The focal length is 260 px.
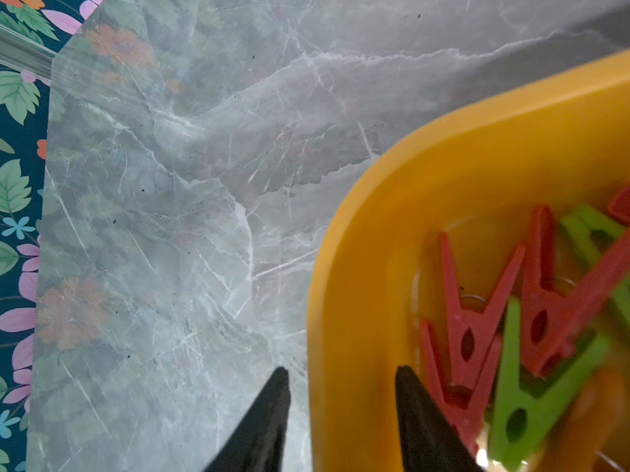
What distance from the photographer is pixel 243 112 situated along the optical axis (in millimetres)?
193

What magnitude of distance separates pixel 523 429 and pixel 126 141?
361 millimetres

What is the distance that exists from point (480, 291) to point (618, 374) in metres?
0.044

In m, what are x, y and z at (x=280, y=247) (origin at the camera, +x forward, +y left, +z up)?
(0.165, 0.020, -0.006)

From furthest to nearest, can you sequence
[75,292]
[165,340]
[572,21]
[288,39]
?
[75,292] → [165,340] → [288,39] → [572,21]

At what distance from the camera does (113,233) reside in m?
0.277

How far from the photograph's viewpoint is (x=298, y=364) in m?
0.152

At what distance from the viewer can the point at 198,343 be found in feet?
0.648

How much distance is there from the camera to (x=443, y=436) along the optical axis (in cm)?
6.2

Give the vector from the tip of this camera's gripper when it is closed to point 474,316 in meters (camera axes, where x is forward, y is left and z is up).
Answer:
(0.002, -0.054, 0.020)

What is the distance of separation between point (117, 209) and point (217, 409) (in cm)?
20.9

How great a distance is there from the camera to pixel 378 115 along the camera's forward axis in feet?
0.454

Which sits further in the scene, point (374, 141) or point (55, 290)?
point (55, 290)

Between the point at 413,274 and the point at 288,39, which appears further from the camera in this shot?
the point at 288,39

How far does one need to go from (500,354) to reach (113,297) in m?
0.310

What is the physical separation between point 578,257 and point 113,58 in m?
0.443

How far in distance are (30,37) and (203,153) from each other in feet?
1.430

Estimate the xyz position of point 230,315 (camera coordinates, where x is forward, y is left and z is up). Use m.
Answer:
(0.183, 0.056, -0.050)

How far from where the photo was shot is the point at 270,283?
0.168 meters

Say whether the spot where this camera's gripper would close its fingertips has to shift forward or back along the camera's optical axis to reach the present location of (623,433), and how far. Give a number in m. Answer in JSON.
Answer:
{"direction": "back", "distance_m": 0.018}

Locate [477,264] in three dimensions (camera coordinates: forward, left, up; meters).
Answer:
(0.106, -0.068, -0.011)

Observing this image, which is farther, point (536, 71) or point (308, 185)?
point (308, 185)

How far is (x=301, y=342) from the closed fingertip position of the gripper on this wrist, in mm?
59

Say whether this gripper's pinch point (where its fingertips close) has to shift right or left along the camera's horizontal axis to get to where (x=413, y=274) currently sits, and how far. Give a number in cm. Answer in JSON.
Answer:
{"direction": "right", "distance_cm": 3.8}

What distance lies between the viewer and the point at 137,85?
11.01 inches

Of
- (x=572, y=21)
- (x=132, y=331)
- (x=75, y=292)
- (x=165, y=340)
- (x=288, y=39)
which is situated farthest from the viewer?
(x=75, y=292)

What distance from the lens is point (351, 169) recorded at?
0.144 m
